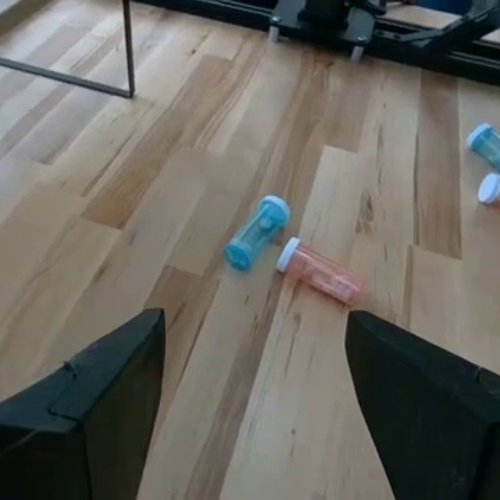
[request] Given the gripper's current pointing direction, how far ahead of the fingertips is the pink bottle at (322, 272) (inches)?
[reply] 8.1
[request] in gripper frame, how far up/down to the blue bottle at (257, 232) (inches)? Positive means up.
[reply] -1.9
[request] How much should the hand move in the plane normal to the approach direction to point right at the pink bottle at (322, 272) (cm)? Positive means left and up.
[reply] [-6.1, -6.9]
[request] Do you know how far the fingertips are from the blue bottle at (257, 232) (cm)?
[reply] 24.0
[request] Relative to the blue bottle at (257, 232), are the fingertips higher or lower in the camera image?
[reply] lower
